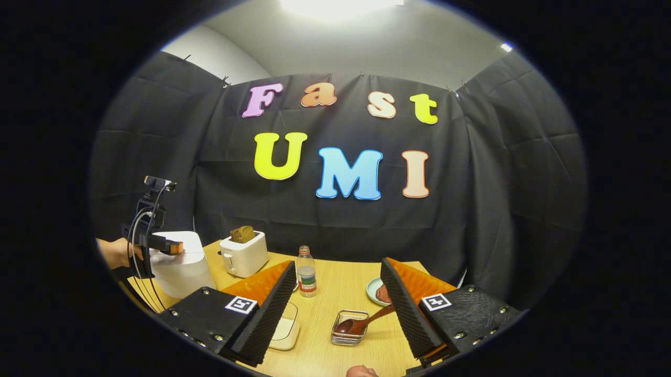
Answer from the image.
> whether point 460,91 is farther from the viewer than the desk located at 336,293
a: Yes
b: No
a
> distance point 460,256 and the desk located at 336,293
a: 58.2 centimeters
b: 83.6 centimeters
b
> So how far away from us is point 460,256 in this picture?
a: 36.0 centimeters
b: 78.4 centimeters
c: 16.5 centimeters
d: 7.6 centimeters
b
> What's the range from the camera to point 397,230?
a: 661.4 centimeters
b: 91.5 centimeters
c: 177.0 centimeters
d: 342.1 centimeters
b
